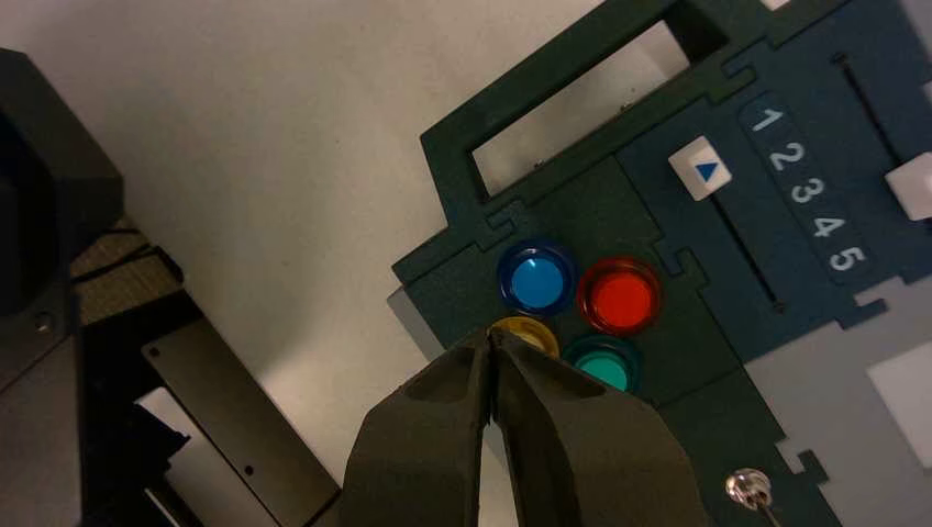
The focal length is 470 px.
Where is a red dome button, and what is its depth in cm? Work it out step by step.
Pixel: (621, 300)
Endpoints: (577, 290), (660, 301)
Size in the image = √((660 − 577)² + (301 − 290)²) = 84 px
Physical size ≈ 3.1 cm
Distance = focal length × physical size ÷ size in the image = 470 × 3.1 ÷ 84 = 17.3 cm
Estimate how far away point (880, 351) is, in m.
0.176
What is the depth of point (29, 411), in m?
0.201
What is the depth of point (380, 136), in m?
0.272
